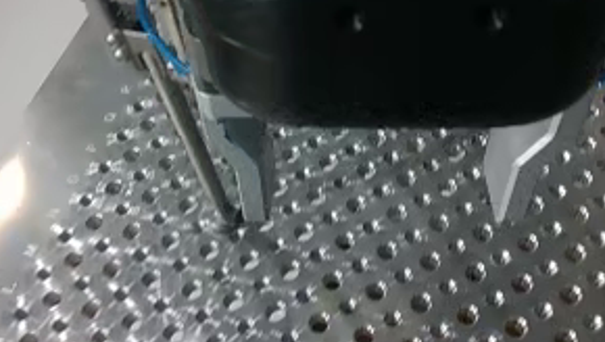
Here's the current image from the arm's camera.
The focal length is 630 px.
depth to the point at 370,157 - 31.5cm
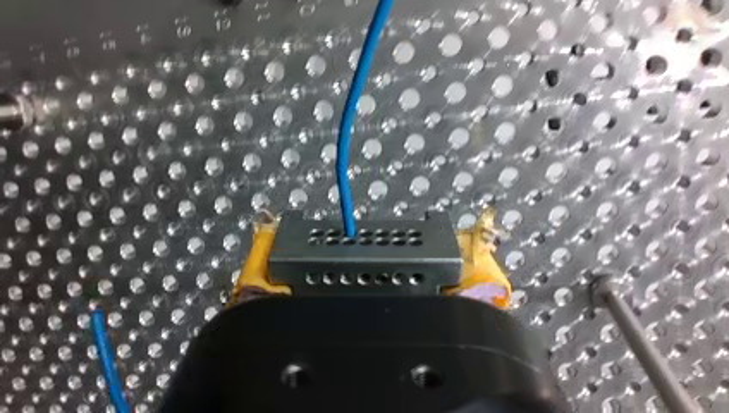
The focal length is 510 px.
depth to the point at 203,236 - 26.9cm
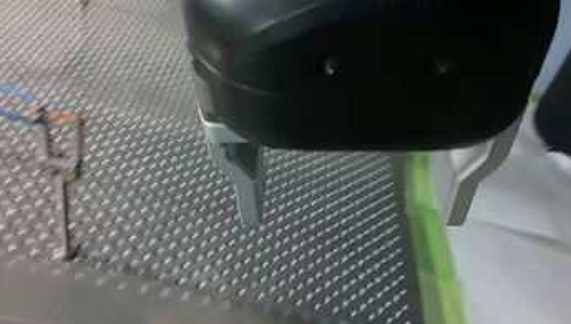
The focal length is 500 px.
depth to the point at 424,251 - 61.6cm
